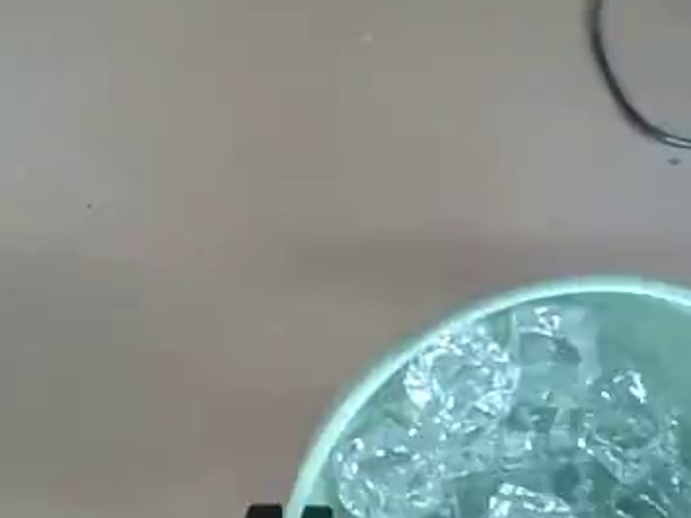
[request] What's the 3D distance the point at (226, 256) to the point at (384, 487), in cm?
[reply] 22 centimetres.
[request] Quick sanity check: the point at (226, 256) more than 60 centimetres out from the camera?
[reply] Nope.
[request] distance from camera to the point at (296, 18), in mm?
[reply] 370 millimetres.
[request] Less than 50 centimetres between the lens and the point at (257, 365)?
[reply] Yep.
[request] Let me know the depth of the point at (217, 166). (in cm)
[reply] 37 centimetres.
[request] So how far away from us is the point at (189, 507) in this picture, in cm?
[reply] 38 centimetres.
